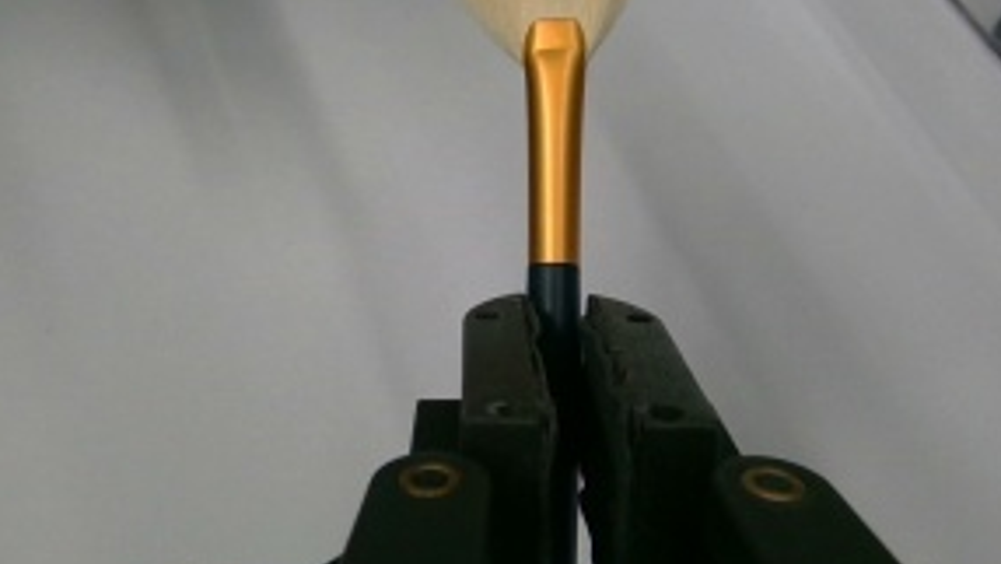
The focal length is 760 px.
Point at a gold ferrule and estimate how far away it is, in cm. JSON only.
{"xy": [554, 36], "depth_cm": 8.6}
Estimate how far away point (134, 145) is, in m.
0.23
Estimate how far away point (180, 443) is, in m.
0.20
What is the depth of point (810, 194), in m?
0.20
